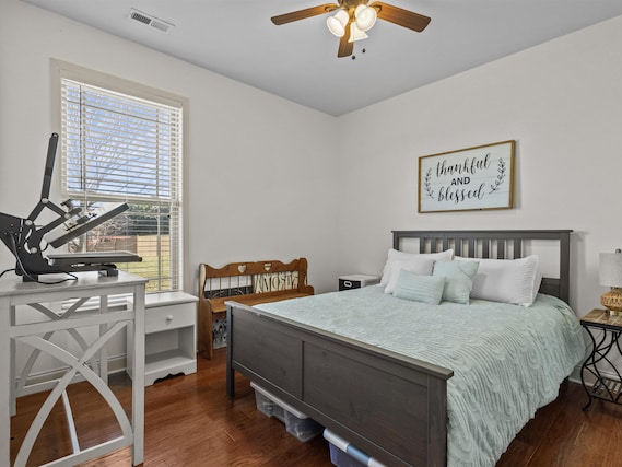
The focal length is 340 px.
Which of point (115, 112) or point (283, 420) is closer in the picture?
point (283, 420)

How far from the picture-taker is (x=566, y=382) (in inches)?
107

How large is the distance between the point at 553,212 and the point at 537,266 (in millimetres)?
541

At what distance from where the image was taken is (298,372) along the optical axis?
1902 millimetres

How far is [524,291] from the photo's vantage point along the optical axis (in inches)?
103

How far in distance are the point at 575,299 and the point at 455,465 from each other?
2288 mm

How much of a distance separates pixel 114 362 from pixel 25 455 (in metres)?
1.42

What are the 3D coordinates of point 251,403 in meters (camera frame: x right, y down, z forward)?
(-0.41, 1.19, 2.40)

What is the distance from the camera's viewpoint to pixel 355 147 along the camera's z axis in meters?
4.57

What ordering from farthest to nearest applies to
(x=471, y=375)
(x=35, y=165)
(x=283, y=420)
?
1. (x=35, y=165)
2. (x=283, y=420)
3. (x=471, y=375)

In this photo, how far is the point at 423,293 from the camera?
2.70 m

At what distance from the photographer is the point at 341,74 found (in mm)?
3535

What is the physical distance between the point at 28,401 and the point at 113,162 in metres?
1.88

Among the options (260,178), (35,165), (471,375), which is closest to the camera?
(471,375)

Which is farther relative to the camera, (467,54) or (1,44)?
(467,54)

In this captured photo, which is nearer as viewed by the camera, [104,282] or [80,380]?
[104,282]

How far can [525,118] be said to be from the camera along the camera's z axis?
303 cm

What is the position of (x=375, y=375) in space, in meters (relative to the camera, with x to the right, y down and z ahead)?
(0.28, 0.62, 1.49)

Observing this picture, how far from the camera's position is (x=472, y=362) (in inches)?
60.0

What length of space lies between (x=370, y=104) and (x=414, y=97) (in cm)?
64

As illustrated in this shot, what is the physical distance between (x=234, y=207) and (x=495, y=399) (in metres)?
2.95

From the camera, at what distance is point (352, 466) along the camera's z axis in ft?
5.36

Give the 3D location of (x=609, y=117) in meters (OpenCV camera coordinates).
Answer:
(2.30, -0.89, 2.61)
